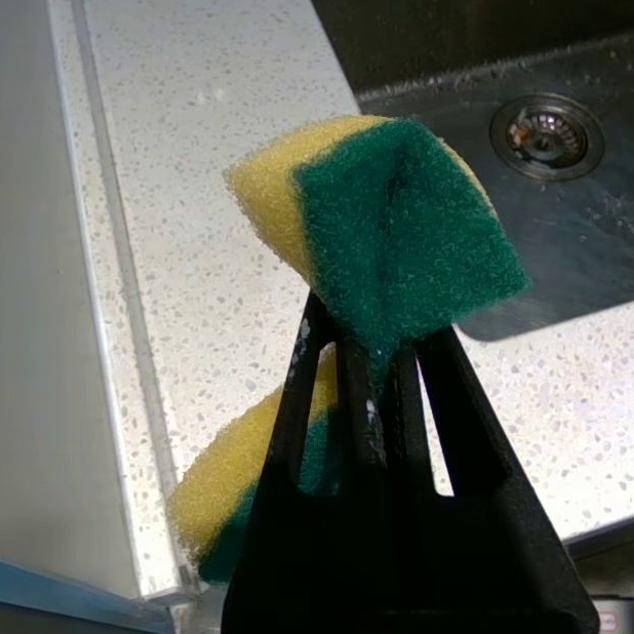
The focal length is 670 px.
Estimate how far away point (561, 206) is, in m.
0.639
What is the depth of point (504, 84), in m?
0.713
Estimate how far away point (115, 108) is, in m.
0.400
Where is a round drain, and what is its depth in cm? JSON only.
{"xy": [549, 143], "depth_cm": 67.4}
